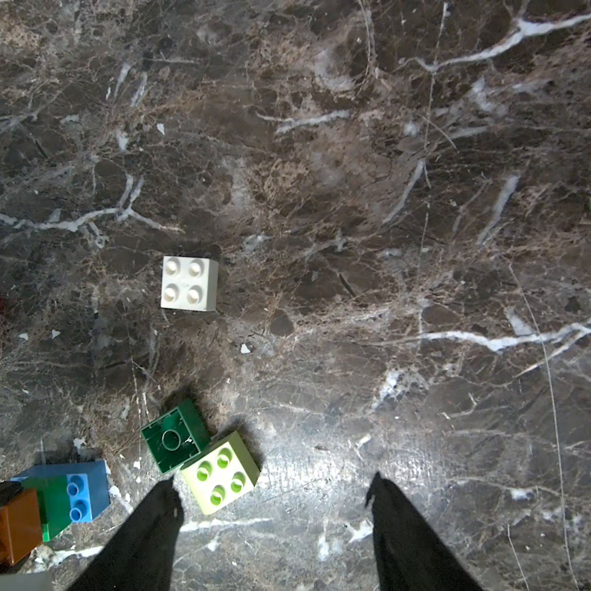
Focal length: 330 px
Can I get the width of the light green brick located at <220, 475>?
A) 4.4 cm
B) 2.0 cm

A

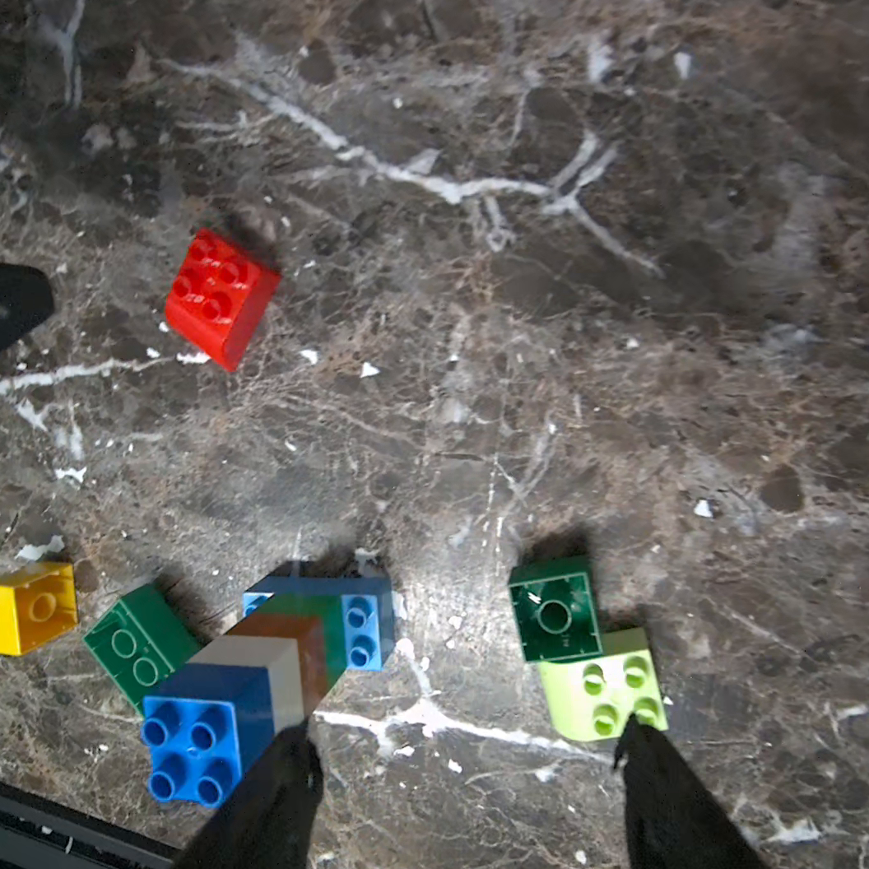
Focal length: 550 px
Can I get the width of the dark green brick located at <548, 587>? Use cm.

3.1 cm

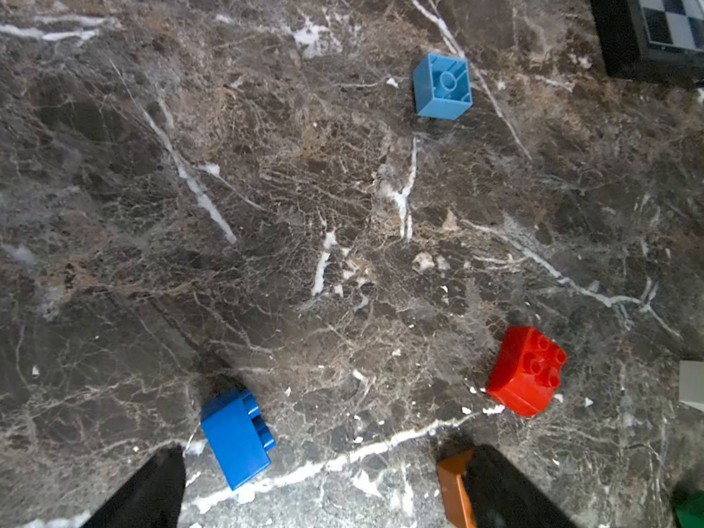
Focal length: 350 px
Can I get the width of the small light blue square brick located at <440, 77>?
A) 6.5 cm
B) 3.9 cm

B

